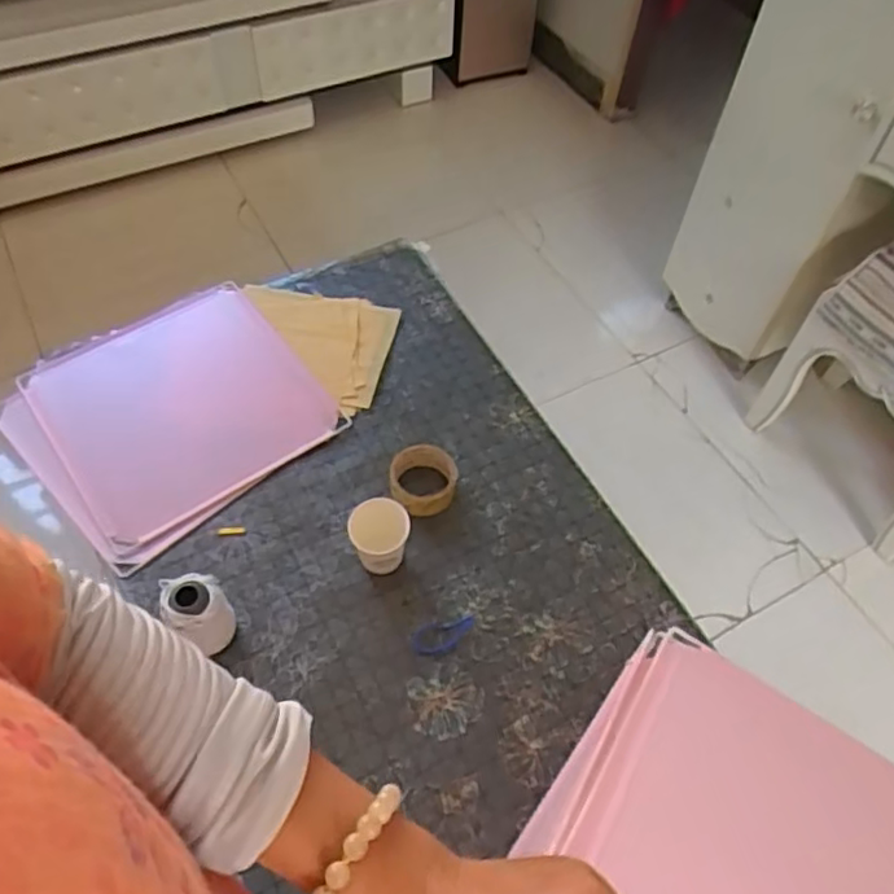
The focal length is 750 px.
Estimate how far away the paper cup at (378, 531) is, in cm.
92.4
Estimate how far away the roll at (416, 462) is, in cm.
99.7
